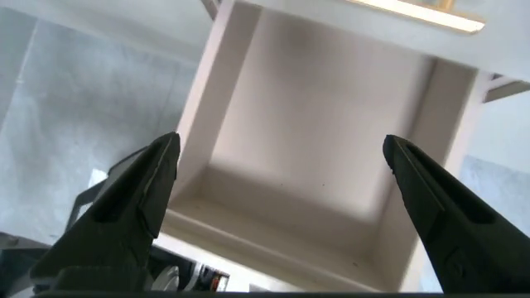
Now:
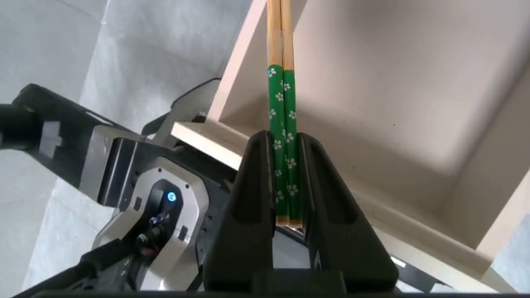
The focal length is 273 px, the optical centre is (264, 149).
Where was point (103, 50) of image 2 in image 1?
[20, 110]
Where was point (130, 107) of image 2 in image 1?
[56, 170]
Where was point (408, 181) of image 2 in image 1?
[342, 232]
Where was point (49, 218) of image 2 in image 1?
out of view
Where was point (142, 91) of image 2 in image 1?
[70, 152]
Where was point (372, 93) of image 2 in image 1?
[302, 158]
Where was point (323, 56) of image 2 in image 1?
[257, 128]
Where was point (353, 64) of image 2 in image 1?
[283, 133]
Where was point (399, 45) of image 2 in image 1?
[319, 117]
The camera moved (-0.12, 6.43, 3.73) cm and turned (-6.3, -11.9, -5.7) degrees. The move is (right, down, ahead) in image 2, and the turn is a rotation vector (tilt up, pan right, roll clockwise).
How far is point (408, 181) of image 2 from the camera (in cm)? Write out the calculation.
In image 1: (342, 232)
Lens distortion: small
Without the rotation = (342, 232) rotated by (6.3, 11.9, 5.7) degrees = (397, 216)
Shift in y = 216 - 181 = 35 px
Pixels from centre = 216 - 149 = 67 px
Depth = (focal length × move down - pixels from centre × move ahead) / shift = (273 × 6.43 - 67 × 3.73) / 35 = (1755.39 - 249.91) / 35 = 1505.48 / 35 = 43.0 cm
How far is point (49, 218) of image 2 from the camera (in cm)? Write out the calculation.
In image 1: out of view, so can't triangulate
Depth by eye ≈ 133.4 cm
